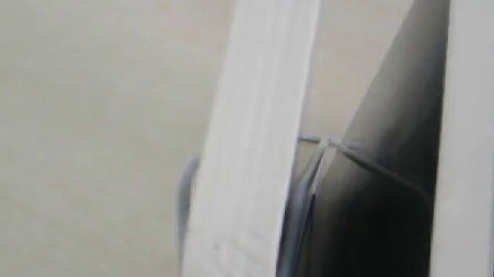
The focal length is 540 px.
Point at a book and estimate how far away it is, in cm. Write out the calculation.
Location: (251, 138)
Edge pixels: (187, 229), (279, 239)
Apparent size = sqrt((279 - 187)**2 + (239 - 229)**2) = 93 px
Physical size ~ 1.6 cm
Depth = focal length * physical size / apparent size = 540 * 1.6 / 93 = 9.3 cm
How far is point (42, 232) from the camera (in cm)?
32.8
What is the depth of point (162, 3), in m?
0.37
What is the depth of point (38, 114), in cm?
35.2
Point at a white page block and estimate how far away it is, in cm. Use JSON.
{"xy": [234, 247], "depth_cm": 9.2}
